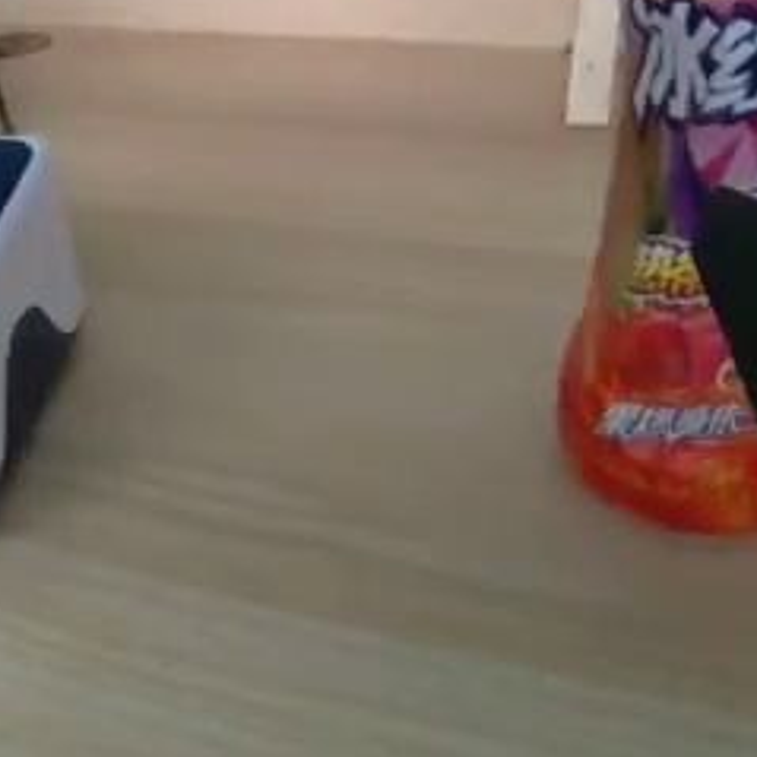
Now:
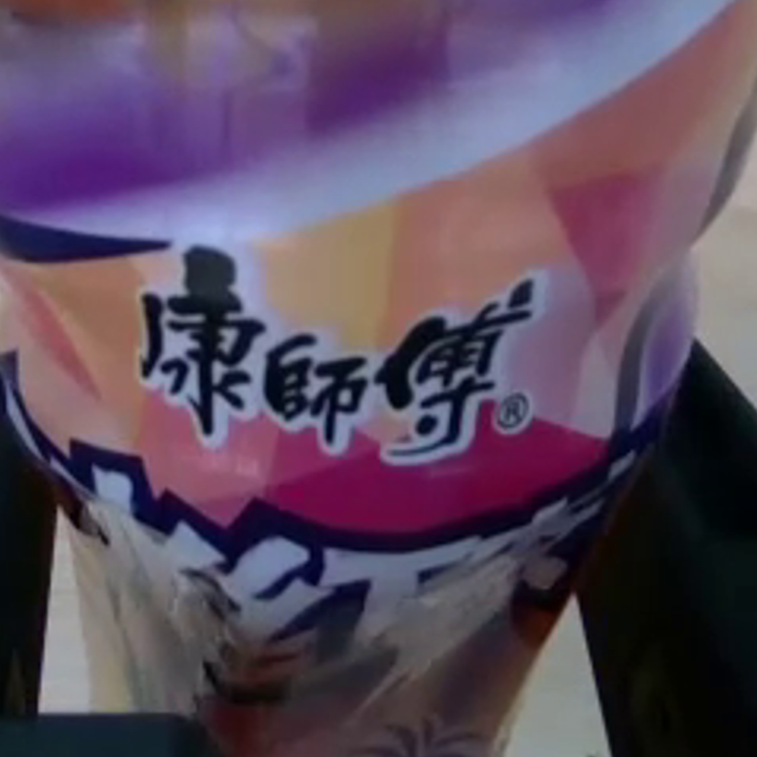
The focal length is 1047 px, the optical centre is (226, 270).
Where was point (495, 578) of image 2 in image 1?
on the gripper
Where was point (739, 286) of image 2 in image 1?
out of view
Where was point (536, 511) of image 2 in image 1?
on the gripper
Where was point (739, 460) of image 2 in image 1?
on the gripper
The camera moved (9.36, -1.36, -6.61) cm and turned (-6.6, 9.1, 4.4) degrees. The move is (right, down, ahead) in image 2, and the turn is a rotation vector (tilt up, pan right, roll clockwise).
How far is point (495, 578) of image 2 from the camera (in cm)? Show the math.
Same point in image 1: it moves with the camera, so can't triangulate
Depth ≈ 8.1 cm
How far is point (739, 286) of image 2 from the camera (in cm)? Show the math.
Same point in image 1: out of view, so can't triangulate
Depth ≈ 37.1 cm
